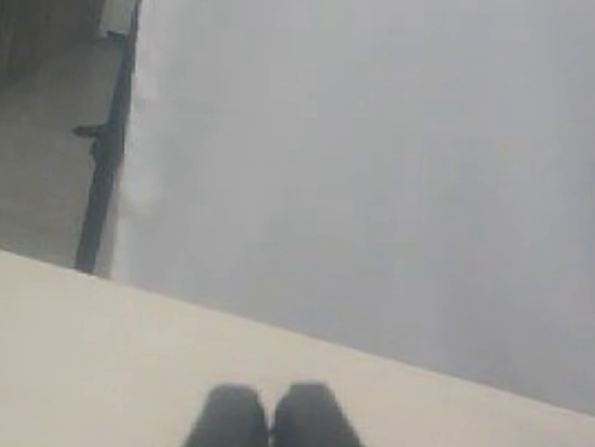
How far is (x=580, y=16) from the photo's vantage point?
2.849 ft

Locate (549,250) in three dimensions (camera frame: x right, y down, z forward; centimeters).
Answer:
(21.1, 2.2, 92.0)

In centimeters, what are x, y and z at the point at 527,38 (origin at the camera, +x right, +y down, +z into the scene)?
(18.4, -14.8, 87.5)

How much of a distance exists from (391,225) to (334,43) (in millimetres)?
163

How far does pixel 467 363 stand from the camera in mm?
958

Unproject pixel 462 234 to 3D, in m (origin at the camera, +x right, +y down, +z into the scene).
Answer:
(0.140, 0.009, 0.929)

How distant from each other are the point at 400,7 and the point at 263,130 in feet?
0.493

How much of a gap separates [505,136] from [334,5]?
177mm

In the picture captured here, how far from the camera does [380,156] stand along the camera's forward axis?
0.913m

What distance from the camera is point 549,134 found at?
2.938 feet

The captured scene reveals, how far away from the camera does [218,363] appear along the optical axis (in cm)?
61.4

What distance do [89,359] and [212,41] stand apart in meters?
0.378

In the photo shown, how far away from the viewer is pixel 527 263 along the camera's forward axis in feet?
3.041

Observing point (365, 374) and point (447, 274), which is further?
point (447, 274)

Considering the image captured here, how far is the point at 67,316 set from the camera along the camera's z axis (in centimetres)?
61.6

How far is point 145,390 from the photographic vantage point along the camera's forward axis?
56.8cm

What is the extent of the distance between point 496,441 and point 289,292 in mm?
361

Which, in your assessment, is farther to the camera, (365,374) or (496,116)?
(496,116)

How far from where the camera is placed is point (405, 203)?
924 millimetres

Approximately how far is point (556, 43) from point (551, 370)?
0.281 m
